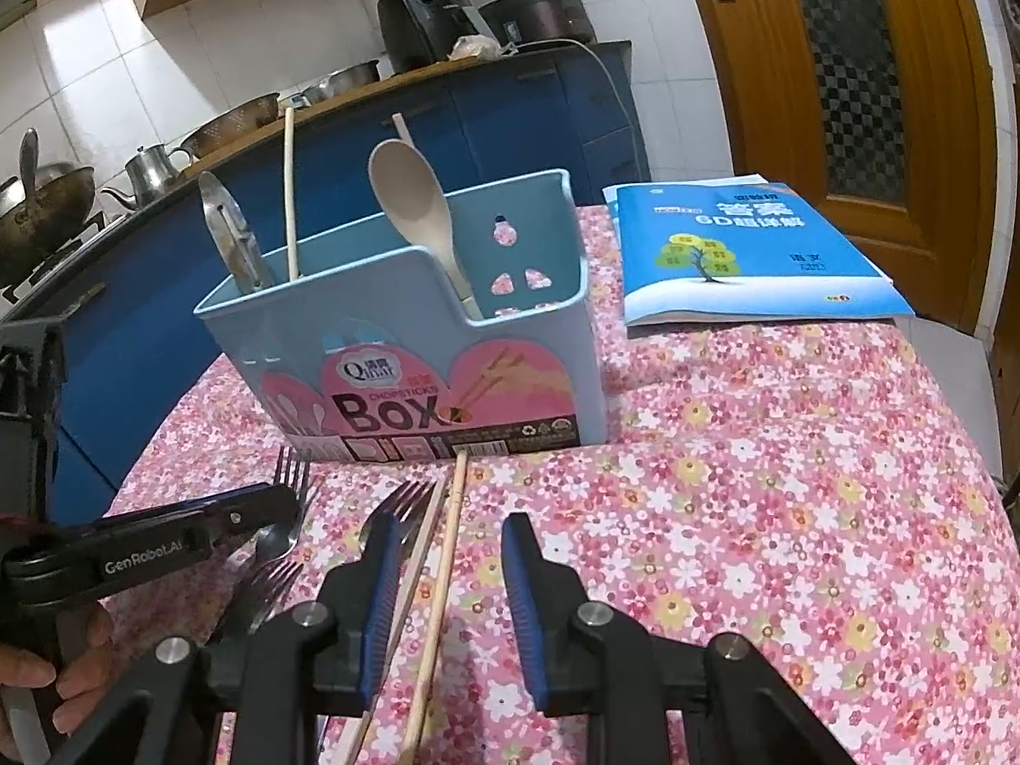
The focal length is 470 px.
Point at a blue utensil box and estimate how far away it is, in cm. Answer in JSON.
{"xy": [364, 357], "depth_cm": 19.6}
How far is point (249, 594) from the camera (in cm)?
19.8
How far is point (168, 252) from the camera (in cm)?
53.2
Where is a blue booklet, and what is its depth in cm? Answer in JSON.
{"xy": [734, 247], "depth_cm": 27.4}
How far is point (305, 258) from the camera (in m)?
0.24
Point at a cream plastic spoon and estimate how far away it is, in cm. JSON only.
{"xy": [407, 188], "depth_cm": 18.8}
